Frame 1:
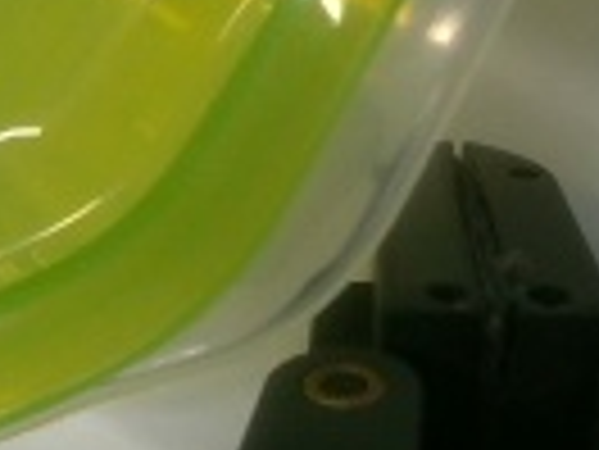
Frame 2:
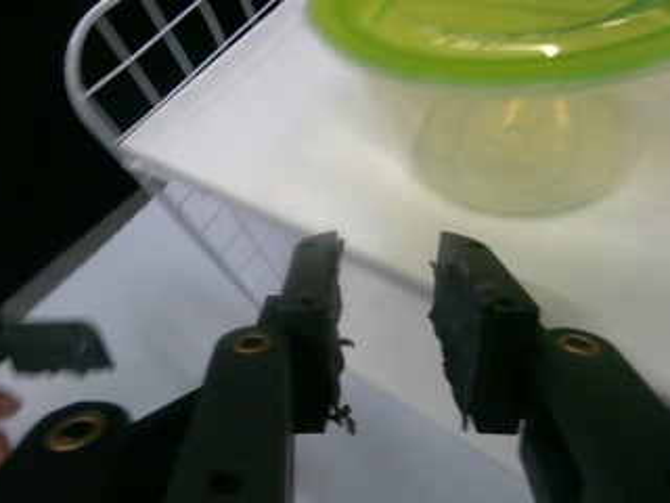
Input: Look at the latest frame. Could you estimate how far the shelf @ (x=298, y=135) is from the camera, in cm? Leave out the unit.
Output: 19.3
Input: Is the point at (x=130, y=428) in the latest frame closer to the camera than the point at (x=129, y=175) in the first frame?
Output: Yes
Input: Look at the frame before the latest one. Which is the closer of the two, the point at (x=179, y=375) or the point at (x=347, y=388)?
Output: point at (x=347, y=388)
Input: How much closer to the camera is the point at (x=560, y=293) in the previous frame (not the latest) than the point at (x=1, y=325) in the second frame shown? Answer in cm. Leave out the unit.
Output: 10.5
